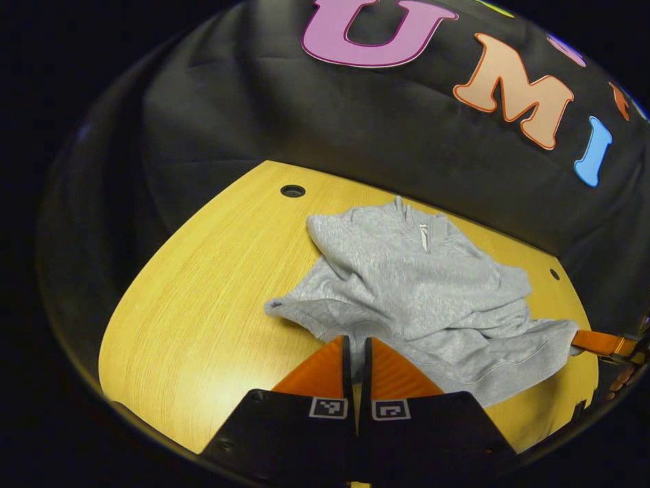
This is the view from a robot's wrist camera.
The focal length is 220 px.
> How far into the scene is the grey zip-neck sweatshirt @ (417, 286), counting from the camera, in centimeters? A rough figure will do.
Roughly 27 cm from the viewpoint.
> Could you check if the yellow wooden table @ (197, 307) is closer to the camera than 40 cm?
Yes
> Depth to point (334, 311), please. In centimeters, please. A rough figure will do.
Estimated at 19 cm.
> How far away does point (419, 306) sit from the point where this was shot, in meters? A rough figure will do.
The camera is 0.25 m from point (419, 306).
